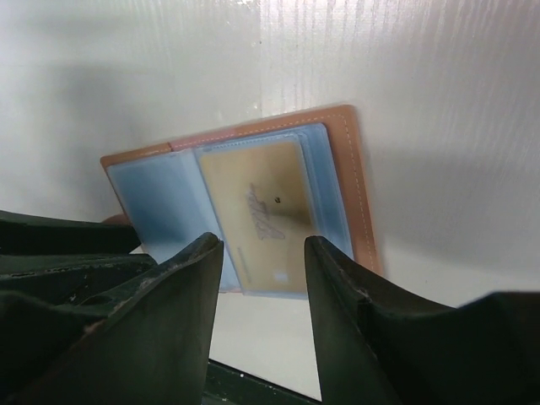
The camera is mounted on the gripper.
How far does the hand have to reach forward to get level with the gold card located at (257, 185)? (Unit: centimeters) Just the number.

3.7

